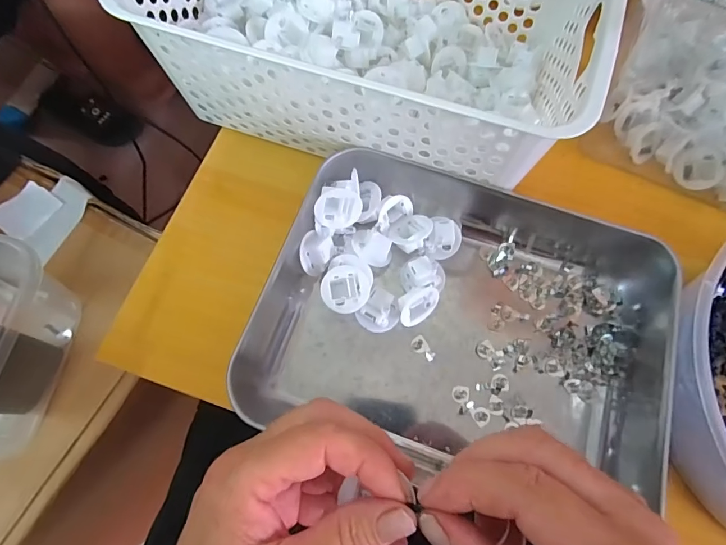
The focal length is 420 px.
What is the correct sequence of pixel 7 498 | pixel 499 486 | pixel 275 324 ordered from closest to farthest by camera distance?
pixel 499 486 → pixel 275 324 → pixel 7 498

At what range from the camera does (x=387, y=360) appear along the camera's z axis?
0.293 meters

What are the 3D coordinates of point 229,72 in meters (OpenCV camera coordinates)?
(-0.087, -0.131, 0.272)

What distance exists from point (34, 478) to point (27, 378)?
0.075 metres

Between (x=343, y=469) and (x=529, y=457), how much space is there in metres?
0.072

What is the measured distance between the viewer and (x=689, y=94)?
33.2cm

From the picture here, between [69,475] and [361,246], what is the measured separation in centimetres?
28.4

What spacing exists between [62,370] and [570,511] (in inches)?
14.81

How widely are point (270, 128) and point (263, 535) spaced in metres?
0.271

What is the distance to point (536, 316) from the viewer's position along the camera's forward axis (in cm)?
30.5

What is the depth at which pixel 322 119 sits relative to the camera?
11.18 inches

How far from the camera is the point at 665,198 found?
338 mm

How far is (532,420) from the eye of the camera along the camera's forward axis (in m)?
0.280

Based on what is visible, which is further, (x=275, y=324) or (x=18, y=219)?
(x=18, y=219)

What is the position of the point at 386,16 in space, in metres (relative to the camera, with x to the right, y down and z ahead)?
(0.020, -0.225, 0.366)

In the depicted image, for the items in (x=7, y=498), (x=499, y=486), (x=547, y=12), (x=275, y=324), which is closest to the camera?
(x=499, y=486)

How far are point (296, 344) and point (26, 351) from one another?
0.211 meters

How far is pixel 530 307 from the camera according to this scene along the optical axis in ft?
1.010

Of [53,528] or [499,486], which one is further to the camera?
[53,528]

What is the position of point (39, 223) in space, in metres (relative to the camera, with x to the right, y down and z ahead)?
(-0.301, -0.045, 0.386)

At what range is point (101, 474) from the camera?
1.169 feet

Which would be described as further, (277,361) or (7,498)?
(7,498)

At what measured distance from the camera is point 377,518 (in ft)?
0.533
